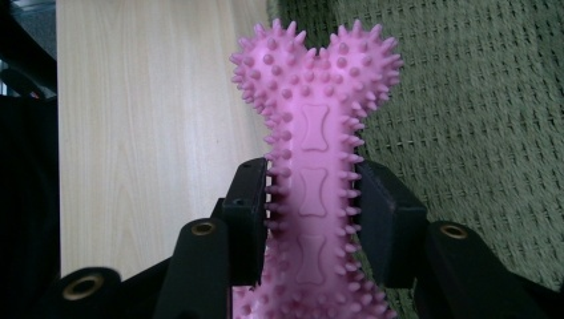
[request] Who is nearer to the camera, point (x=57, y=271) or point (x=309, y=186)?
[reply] point (x=309, y=186)
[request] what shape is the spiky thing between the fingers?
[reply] Bone
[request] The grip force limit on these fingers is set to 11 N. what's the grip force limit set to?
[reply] It's set to 11 N.
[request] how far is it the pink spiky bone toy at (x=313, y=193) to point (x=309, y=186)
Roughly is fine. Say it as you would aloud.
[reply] two millimetres
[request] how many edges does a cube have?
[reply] 12 edges
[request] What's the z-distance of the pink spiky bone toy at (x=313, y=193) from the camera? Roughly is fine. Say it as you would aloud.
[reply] seventy-eight millimetres
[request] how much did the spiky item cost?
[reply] Can't tell its price from the photo.
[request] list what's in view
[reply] pink bone-shaped toy, black gripper fingers, light wood surface, green woven fabric
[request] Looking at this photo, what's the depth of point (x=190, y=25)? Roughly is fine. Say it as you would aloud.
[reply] three hundred eight millimetres
